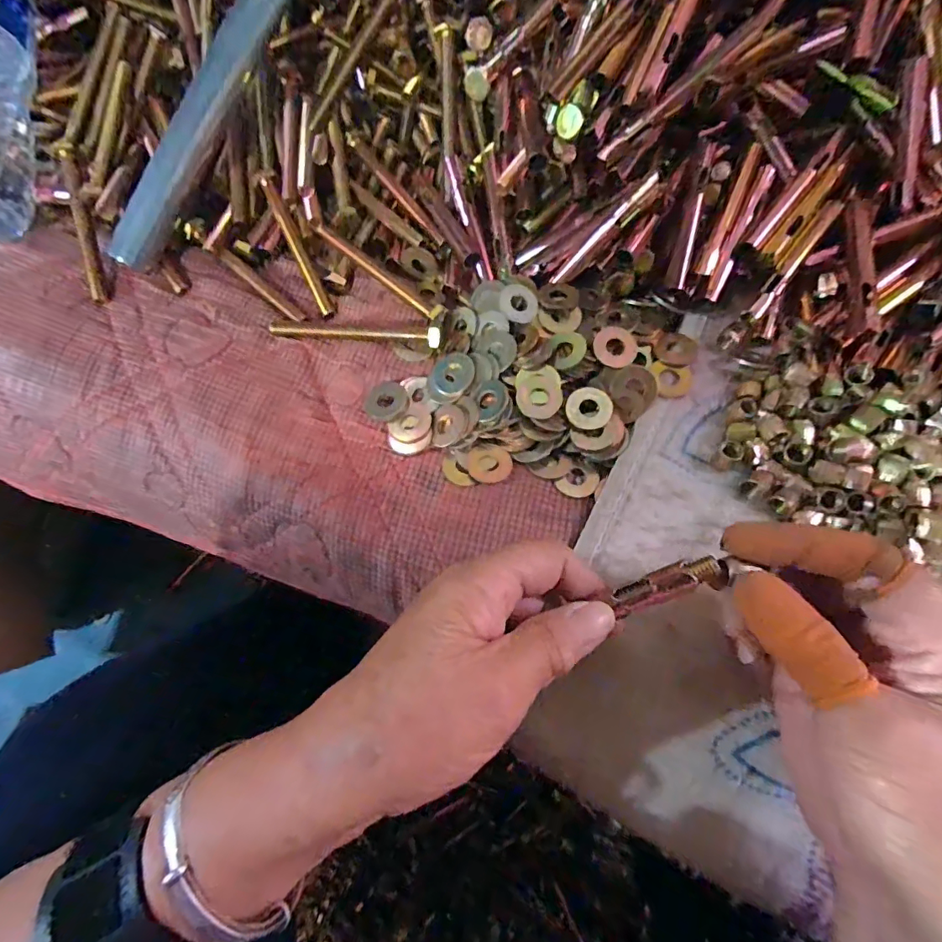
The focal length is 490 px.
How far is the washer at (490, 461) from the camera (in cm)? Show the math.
Edge pixels: (466, 465), (513, 465)
Physical size ≈ 2.6 cm
Apparent size = 513 − 466 = 47 px
Distance from the camera = focal length × physical size ÷ apparent size = 490 × 2.6 ÷ 47 = 27.1 cm
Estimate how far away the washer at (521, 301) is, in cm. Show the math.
Edge pixels: (519, 283), (519, 324)
Physical size ≈ 2.4 cm
Apparent size = 324 − 283 = 41 px
Distance from the camera = focal length × physical size ÷ apparent size = 490 × 2.4 ÷ 41 = 28.7 cm
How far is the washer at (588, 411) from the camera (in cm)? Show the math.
Edge pixels: (564, 408), (613, 408)
Physical size ≈ 2.7 cm
Apparent size = 613 − 564 = 49 px
Distance from the camera = focal length × physical size ÷ apparent size = 490 × 2.7 ÷ 49 = 27.0 cm
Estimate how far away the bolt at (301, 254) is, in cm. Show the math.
Edge pixels: (263, 175), (330, 316)
Physical size ≈ 10.0 cm
Apparent size = √((330 − 263)² + (316 − 175)²) = 156 px
Distance from the camera = focal length × physical size ÷ apparent size = 490 × 10.0 ÷ 156 = 31.4 cm
